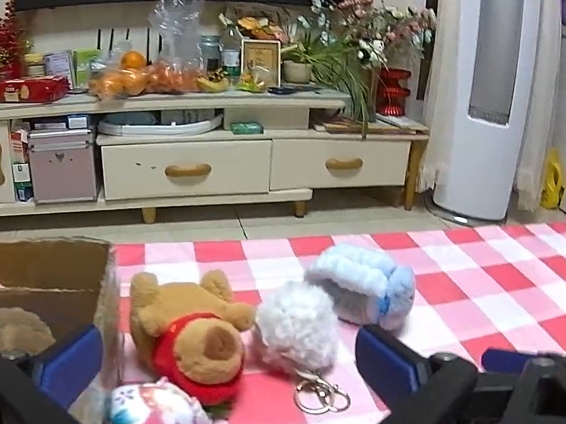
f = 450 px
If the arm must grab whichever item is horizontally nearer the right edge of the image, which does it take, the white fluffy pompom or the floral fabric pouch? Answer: the white fluffy pompom
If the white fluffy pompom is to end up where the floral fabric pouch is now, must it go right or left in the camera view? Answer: left
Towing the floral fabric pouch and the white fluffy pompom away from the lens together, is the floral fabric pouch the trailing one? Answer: yes
